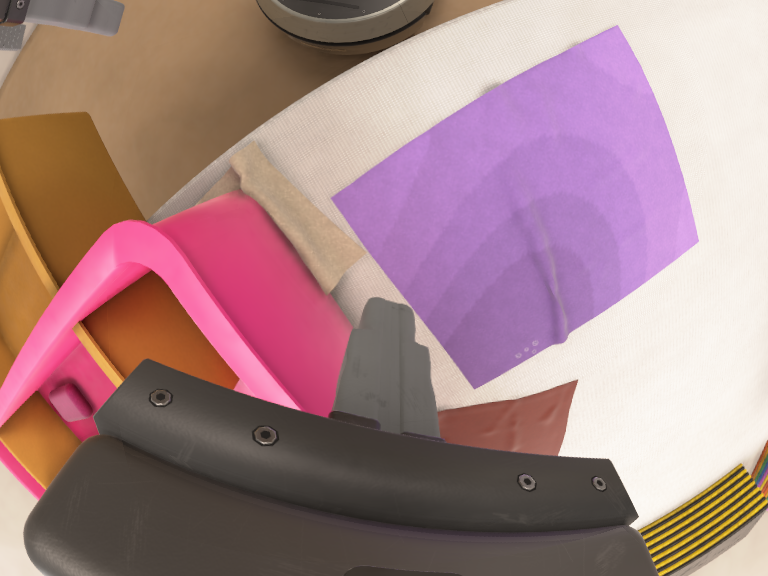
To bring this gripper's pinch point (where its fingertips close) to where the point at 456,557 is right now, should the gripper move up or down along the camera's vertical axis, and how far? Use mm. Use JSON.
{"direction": "down", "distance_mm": 26}

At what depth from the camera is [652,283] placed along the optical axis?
0.430m

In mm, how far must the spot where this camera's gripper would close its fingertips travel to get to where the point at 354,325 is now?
323

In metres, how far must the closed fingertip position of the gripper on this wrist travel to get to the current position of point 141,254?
0.177

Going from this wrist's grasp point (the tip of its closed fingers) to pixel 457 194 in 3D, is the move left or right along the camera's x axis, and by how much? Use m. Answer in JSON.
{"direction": "right", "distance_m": 0.085}

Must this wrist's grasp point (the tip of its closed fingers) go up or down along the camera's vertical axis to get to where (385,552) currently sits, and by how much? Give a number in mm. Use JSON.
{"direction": "down", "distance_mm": 23}

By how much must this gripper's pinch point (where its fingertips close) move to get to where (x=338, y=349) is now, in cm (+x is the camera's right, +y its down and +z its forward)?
(-5.2, 5.5, 23.8)

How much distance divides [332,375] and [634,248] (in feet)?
1.427

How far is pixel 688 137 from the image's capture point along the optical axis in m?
0.338

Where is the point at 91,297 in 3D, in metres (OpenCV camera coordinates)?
(-0.240, 0.008, 0.220)

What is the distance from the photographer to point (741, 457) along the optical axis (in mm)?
668

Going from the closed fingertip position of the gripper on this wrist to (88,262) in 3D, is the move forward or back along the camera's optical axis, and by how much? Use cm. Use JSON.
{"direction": "forward", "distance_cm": 5.3}

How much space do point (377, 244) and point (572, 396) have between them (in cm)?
41.0

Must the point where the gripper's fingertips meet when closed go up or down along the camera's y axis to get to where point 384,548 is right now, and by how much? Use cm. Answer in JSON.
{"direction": "down", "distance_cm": 2.3}

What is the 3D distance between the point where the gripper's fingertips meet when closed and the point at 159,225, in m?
0.196

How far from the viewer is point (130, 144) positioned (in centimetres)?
105.1

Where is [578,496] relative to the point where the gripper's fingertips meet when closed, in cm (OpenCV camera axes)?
(4.0, 2.9, -9.6)

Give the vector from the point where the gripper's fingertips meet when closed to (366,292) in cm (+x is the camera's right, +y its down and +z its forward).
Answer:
(-2.3, -0.8, 29.8)

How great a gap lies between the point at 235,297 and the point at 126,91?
1.368 meters

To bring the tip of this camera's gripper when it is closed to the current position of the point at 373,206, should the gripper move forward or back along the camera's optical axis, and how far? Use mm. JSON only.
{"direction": "forward", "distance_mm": 252}
